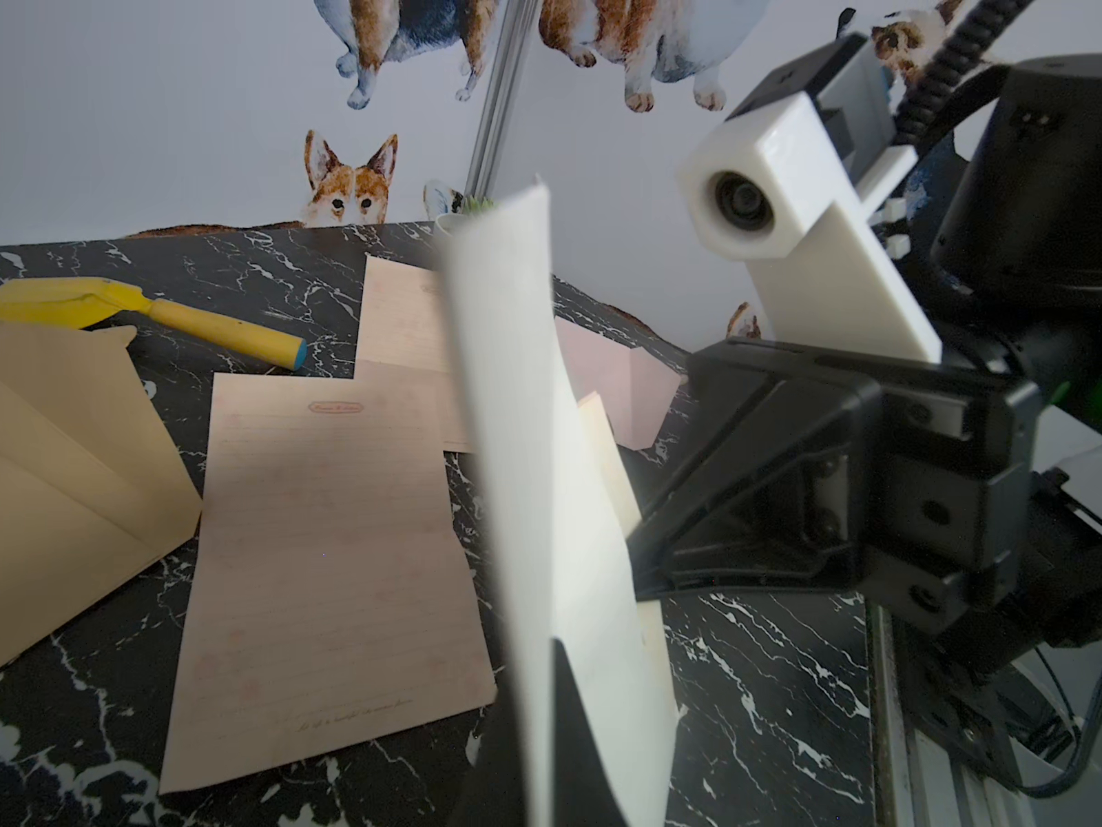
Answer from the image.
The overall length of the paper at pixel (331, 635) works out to 20 cm.
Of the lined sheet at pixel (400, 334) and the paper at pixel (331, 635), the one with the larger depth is the lined sheet.
